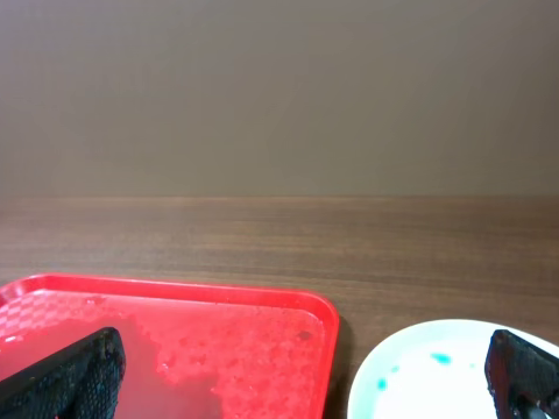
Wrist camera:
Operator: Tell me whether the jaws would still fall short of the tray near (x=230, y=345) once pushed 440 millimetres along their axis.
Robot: No.
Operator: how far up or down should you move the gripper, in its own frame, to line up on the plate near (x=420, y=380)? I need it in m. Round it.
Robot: 0.17 down
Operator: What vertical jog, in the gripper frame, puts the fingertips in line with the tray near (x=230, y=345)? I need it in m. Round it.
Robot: 0.19 down
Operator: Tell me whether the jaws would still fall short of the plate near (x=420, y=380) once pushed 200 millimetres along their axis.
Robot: No.
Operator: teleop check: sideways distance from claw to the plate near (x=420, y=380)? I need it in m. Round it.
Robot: 0.09 right
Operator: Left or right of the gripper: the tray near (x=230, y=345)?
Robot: left
